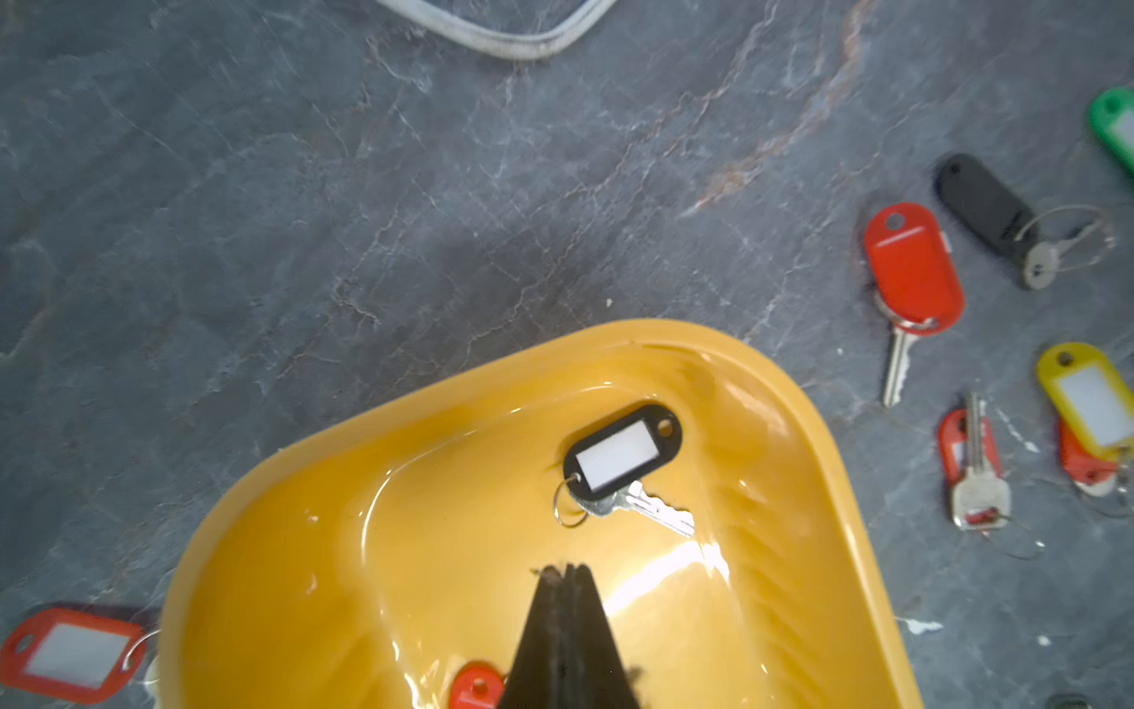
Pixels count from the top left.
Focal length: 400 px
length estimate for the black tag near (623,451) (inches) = 1.9
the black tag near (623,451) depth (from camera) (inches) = 5.9
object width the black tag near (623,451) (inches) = 0.8
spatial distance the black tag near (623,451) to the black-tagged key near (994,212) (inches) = 7.1
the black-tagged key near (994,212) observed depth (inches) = 6.4
